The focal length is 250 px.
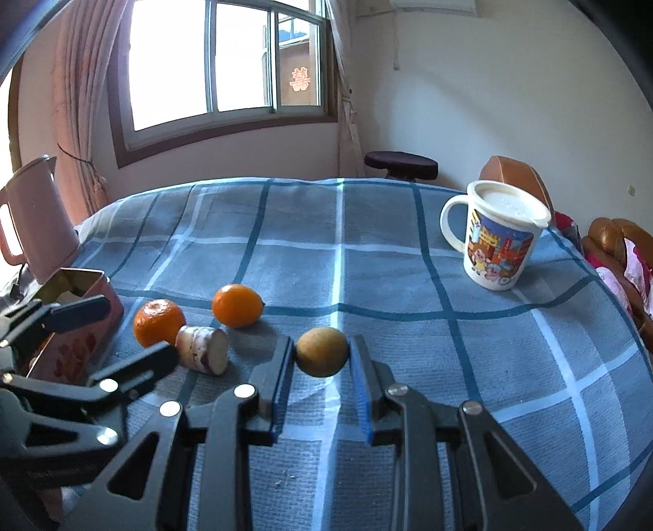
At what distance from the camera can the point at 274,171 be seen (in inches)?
65.52

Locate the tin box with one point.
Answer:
[87,281]

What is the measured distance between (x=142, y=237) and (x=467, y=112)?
95.20 inches

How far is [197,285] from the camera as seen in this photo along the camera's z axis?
24.0 cm

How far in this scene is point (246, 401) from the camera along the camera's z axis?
0.070m

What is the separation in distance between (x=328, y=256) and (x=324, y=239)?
0.103ft

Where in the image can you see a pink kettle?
(39, 220)

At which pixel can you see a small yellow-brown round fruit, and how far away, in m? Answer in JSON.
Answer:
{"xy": [322, 358], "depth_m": 0.110}

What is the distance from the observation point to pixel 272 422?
6.7 centimetres

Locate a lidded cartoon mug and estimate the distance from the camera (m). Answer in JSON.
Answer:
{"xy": [500, 237], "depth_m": 0.187}

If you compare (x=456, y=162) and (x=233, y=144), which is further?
(x=456, y=162)

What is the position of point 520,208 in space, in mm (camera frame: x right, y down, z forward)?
(209, -74, 189)

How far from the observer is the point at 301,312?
210 mm

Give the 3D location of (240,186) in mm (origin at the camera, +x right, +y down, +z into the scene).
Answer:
(-114, -135, 335)

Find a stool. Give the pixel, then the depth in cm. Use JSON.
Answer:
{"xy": [402, 163], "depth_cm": 169.2}

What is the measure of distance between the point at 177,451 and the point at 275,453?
90 millimetres

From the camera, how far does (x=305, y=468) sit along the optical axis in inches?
4.33

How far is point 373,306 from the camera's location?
214 mm

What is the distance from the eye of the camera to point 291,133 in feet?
5.400

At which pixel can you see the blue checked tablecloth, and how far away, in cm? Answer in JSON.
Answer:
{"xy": [343, 266], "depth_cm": 25.7}

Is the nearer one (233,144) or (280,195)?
(280,195)

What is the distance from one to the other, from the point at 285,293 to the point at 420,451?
0.192 meters

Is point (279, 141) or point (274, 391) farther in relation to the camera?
point (279, 141)
